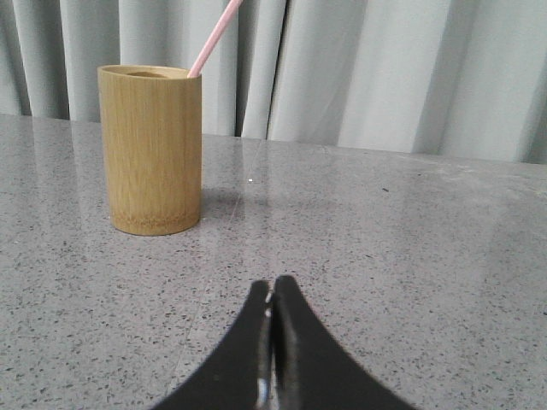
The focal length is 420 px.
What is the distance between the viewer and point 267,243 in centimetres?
35.2

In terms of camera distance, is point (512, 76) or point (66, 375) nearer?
point (66, 375)

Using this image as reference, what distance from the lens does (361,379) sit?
0.07 m

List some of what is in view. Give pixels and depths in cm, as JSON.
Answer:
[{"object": "holder", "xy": [151, 149], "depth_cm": 31.9}, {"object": "chopstick", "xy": [215, 38], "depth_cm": 32.5}]

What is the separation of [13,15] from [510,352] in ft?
2.49

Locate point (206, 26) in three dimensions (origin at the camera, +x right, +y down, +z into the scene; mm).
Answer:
(-96, -253, 632)

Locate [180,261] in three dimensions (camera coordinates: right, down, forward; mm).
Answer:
(-67, 50, 315)

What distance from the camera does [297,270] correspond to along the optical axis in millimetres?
318

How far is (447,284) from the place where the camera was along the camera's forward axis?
31.8 cm

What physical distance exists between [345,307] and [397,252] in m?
0.10

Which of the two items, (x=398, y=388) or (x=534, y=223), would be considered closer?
(x=398, y=388)

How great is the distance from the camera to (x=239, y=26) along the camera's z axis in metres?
0.65

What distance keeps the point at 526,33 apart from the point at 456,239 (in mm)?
410

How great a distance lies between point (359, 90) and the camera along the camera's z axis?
0.69 metres

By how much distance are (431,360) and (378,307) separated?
0.05 m

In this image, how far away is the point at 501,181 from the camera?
0.57m

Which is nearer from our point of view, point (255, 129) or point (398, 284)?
point (398, 284)

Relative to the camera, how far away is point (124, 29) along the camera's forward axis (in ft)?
2.07
